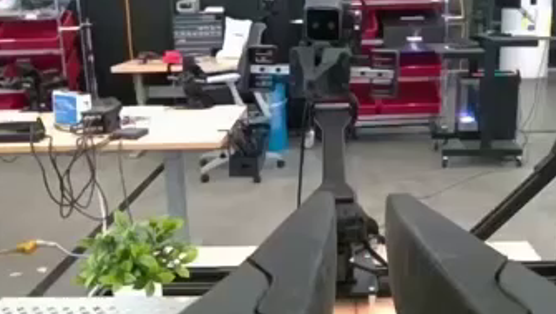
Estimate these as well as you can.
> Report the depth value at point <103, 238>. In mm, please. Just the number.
768
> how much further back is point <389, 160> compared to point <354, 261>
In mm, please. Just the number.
3417
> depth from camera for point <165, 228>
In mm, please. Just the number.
817
